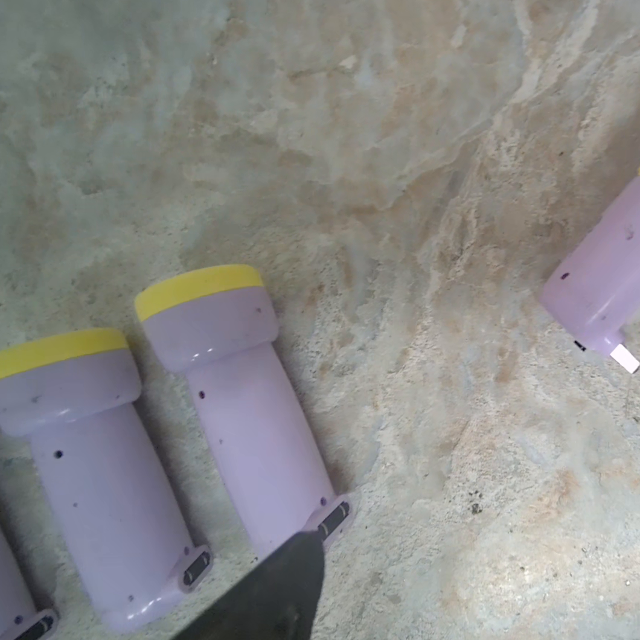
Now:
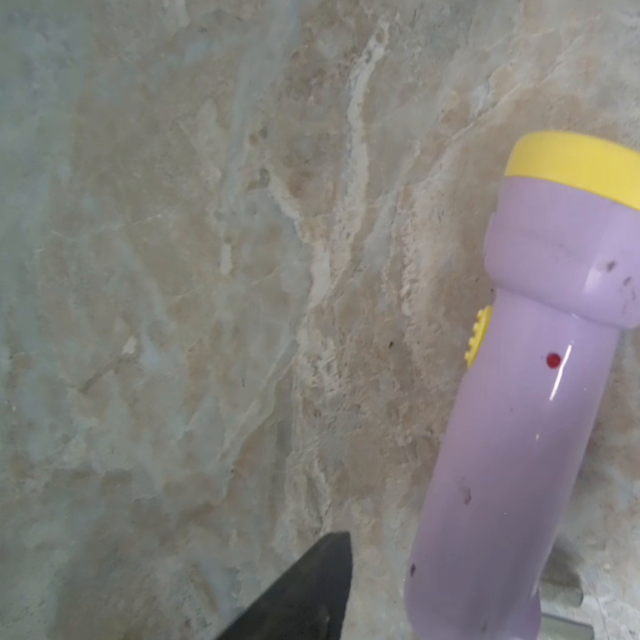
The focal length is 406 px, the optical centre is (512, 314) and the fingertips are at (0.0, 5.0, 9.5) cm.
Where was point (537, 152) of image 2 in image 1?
out of view
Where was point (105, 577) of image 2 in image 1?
[256, 229]
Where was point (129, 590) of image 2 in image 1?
[275, 246]
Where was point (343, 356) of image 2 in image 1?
[523, 147]
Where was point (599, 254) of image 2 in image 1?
out of view
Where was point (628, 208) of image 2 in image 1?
out of view
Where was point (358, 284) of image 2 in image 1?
[554, 103]
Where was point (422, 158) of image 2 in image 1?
[632, 41]
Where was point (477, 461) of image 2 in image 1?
out of view
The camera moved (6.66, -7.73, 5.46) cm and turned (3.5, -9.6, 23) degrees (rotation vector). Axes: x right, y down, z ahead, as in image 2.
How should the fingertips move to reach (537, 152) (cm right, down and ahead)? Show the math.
Match in image 1: out of view, so can't triangulate
Estimated depth ≈ 9.2 cm
Right of the camera ≈ 0.6 cm
Down from the camera ≈ -3.5 cm
Offset = (right, down, depth) − fingertips = (0.6, -3.5, 9.2) − (0.0, 5.0, 9.5) = (0.6, -8.5, -0.3) cm
Would closing now pinch that exact spot? no
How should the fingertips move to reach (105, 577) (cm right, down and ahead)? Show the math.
Match in image 1: (256, 229)
Lens distortion: small, but non-square pixels can throw off triangulation
Estimated depth ≈ 15.8 cm
Right of the camera ≈ -15.9 cm
Down from the camera ≈ 9.6 cm
Offset = (right, down, depth) − fingertips = (-15.9, 9.6, 15.8) − (0.0, 5.0, 9.5) = (-15.9, 4.6, 6.3) cm
Would closing now pinch that exact spot? no
